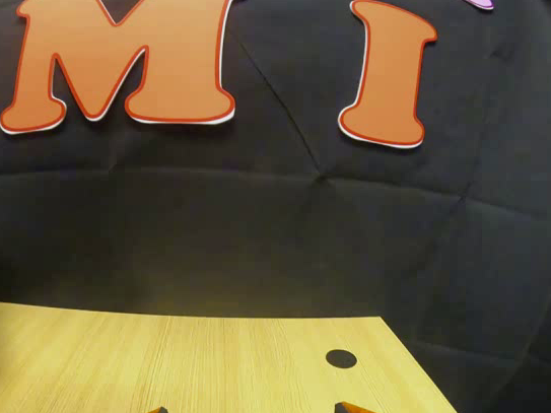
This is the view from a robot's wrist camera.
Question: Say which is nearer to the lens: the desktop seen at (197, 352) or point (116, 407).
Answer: It's point (116, 407).

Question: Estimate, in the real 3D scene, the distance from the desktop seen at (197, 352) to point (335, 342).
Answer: About 27.4 centimetres.

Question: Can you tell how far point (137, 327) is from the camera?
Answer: Maybe 54.6 centimetres.

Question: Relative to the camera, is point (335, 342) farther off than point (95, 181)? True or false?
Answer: True.

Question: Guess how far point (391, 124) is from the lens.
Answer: Somewhere near 57.3 centimetres.

